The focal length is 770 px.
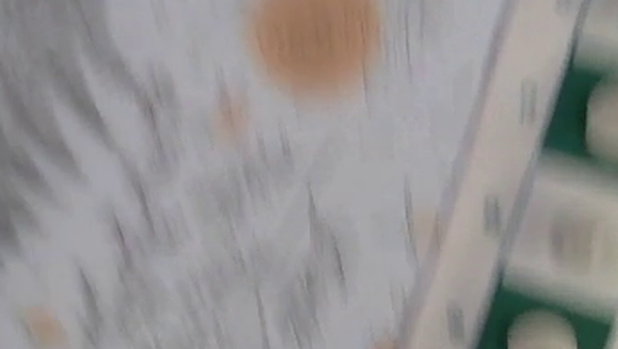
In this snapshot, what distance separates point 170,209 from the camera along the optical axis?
280mm

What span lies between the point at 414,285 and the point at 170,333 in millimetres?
89

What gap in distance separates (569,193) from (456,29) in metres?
0.063

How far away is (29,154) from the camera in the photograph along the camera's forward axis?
0.955 ft

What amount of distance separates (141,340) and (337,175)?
9.5 centimetres

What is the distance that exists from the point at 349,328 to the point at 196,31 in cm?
11.8

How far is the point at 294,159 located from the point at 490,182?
0.065 metres

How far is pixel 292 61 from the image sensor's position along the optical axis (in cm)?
27.2

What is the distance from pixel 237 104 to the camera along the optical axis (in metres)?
0.276

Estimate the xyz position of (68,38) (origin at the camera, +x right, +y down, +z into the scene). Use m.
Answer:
(-0.093, -0.053, 0.288)

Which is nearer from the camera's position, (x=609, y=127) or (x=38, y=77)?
(x=609, y=127)

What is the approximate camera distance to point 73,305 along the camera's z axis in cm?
28.7

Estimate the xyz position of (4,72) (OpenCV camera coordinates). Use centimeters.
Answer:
(-12.1, -4.1, 29.3)

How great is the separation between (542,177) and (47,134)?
0.585 feet

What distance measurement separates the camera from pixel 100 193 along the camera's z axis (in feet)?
0.936

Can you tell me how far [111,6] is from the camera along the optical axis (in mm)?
285

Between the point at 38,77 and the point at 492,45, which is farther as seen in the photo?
the point at 38,77

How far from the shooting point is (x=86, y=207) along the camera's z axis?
0.286 metres

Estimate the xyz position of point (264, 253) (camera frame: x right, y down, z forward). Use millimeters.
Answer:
(-17, 28, 274)

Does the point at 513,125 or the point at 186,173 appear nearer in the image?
the point at 513,125

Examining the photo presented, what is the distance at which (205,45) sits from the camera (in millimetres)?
278
